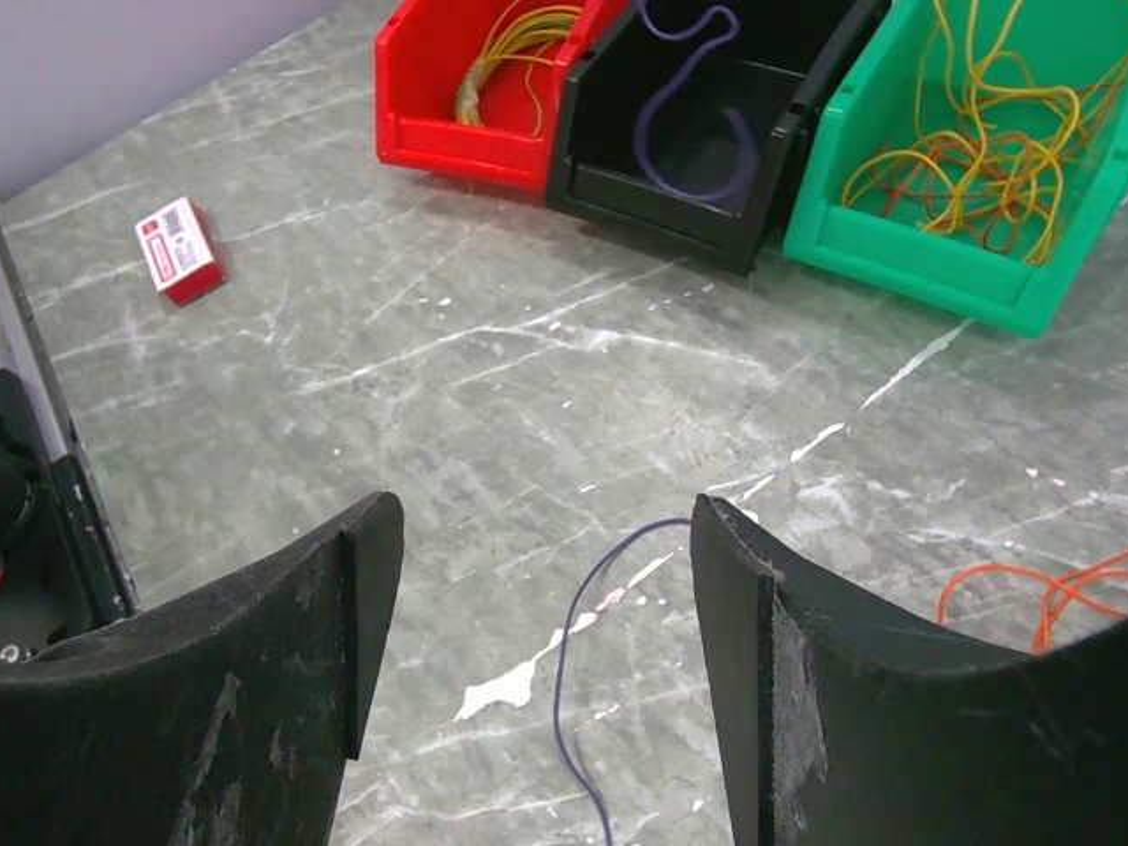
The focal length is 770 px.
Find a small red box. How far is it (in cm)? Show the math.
Location: (173, 237)
Opposite edges: (148, 265), (210, 240)
Apparent size = sqrt((210 - 148)^2 + (265 - 240)^2) = 67 px
True size ≈ 4.1 cm
Distance from the camera = focal length * true size / apparent size = 770 * 4.1 / 67 = 47.1 cm
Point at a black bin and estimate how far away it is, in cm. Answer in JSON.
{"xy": [771, 74], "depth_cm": 46.5}
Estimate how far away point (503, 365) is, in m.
0.401
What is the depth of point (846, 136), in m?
0.347
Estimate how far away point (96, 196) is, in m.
0.531
